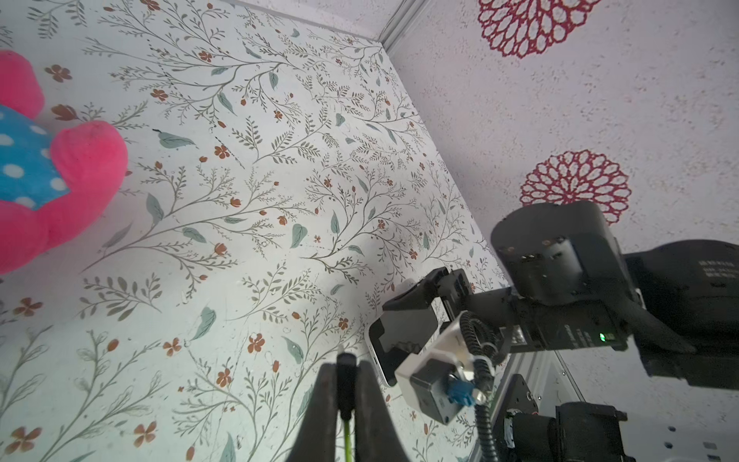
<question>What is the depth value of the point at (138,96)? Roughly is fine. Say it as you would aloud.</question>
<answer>twenty-six centimetres</answer>
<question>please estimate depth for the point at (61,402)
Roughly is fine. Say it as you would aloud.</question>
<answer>seventeen centimetres</answer>
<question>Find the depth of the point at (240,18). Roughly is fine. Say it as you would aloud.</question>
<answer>thirty-seven centimetres</answer>
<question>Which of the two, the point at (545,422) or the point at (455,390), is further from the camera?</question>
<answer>the point at (545,422)</answer>
